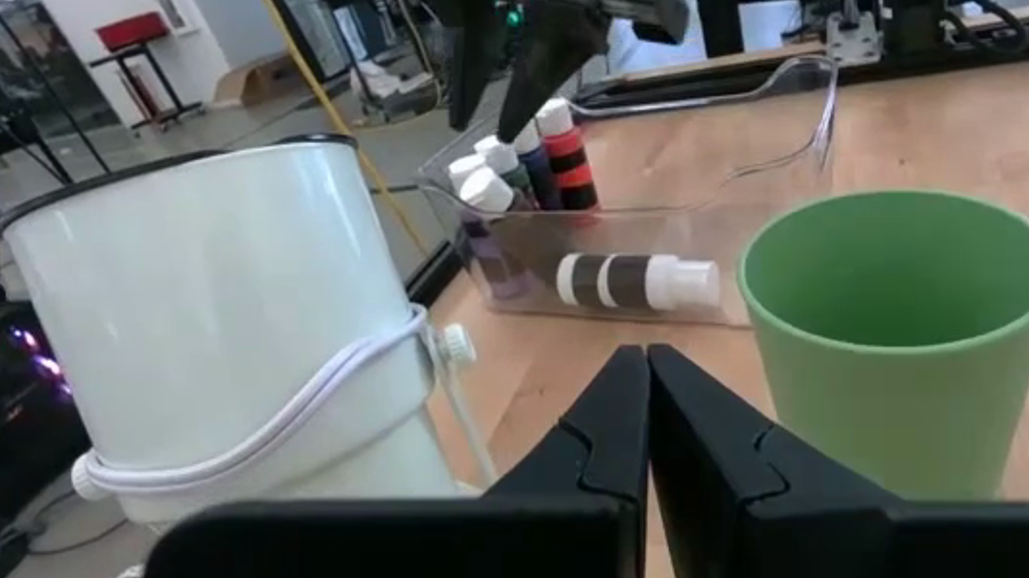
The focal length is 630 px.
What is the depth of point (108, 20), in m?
5.24
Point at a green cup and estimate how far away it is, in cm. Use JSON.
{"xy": [904, 280], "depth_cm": 21.5}
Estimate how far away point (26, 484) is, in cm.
176.8
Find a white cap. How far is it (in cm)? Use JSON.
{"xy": [488, 193], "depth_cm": 39.3}
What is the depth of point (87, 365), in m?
0.17
